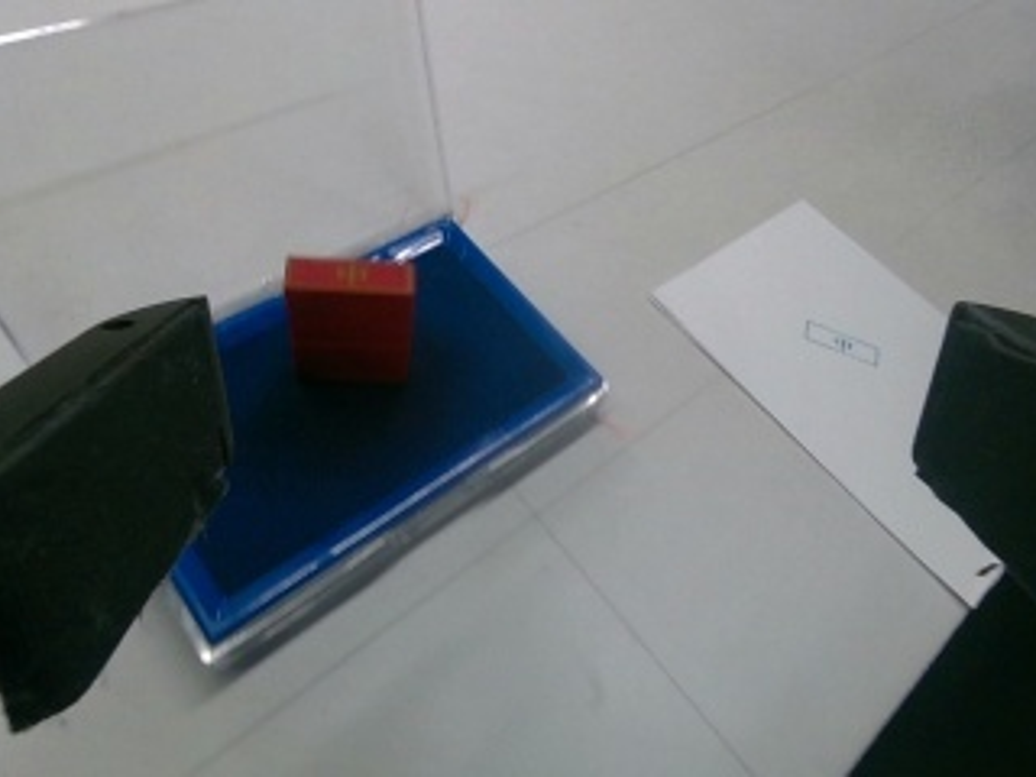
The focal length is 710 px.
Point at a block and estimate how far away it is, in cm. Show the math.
Pixel: (348, 318)
Edge pixels: (291, 319), (414, 323)
Size in the image = √((414 − 291)² + (323 − 319)²) = 123 px
Real size ≈ 3.3 cm
Depth = focal length × real size / size in the image = 710 × 3.3 / 123 = 19.0 cm
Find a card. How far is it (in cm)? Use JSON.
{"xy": [840, 380], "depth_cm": 26.4}
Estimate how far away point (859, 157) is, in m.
0.343
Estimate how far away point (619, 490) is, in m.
0.222
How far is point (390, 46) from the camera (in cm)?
20.9
